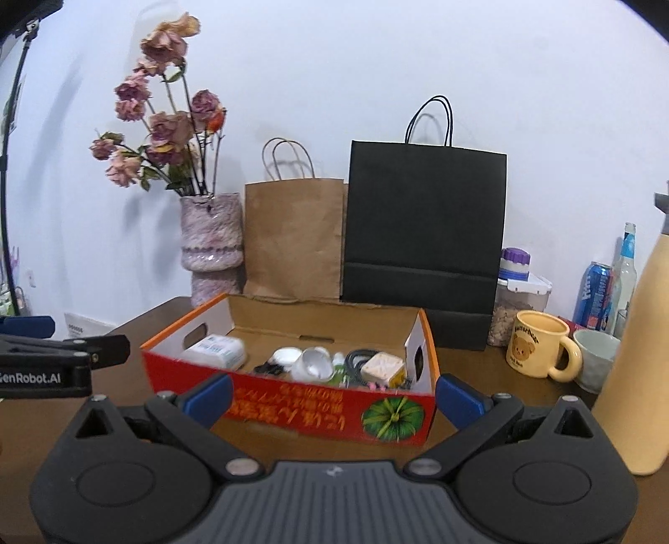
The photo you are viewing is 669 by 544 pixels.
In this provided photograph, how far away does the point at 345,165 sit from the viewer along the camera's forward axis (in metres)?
0.565

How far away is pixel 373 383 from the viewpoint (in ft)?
1.172

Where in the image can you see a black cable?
[359,357]

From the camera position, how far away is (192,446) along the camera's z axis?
0.061 metres

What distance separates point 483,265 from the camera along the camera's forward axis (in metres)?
0.453

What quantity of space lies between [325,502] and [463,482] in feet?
0.086

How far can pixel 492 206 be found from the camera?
424 millimetres

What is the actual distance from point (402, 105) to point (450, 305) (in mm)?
388

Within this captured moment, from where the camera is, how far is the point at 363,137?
0.539 metres

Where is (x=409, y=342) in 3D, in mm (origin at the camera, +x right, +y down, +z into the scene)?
(114, 64, 473)

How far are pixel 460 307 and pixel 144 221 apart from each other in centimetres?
79.5

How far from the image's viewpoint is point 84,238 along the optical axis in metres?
0.791

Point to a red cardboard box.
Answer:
[292, 411]

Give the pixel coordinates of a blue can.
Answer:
(596, 295)

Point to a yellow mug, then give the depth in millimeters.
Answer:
(539, 345), 387 millimeters

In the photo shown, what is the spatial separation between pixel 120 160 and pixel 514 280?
72.9cm

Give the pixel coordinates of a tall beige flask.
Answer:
[639, 356]

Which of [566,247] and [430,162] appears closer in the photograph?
[430,162]

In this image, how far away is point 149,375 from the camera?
32.0 centimetres

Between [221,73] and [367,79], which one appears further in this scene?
[221,73]

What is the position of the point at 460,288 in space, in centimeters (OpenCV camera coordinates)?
(20.0, -2.1, 47.3)

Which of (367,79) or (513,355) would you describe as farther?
(367,79)

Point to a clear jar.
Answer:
(314, 363)
